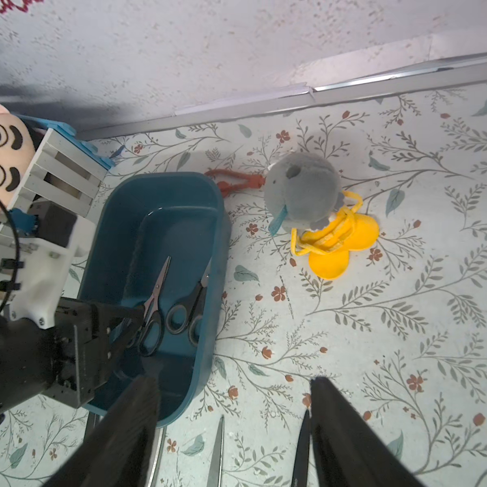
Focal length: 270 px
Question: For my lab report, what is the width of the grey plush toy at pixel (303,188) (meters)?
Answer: About 0.075 m

